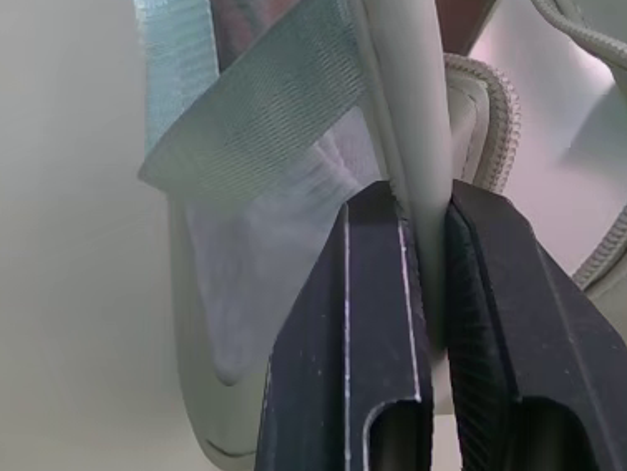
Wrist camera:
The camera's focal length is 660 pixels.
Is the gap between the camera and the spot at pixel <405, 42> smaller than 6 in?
Yes.
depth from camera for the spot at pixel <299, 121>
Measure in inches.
About 4.4 in from the camera.
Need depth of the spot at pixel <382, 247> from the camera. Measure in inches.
The spot at pixel <382, 247> sits about 2.9 in away.
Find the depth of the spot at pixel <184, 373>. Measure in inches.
8.3 in.
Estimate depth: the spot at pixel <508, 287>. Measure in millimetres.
I'd estimate 67 mm.
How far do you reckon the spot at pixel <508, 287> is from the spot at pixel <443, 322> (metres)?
The distance is about 0.016 m.
